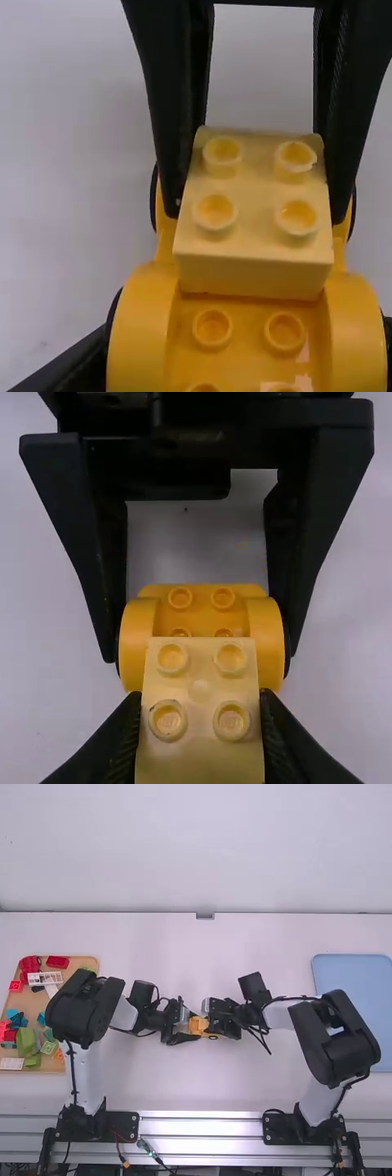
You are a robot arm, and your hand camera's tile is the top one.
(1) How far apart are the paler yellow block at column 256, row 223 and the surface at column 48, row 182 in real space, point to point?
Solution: 0.100 meters
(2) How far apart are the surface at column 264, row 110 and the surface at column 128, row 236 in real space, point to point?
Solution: 0.093 meters
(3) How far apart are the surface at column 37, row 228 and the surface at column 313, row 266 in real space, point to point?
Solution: 0.099 meters
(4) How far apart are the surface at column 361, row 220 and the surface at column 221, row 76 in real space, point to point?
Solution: 0.113 meters
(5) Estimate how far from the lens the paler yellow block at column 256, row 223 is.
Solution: 0.079 meters
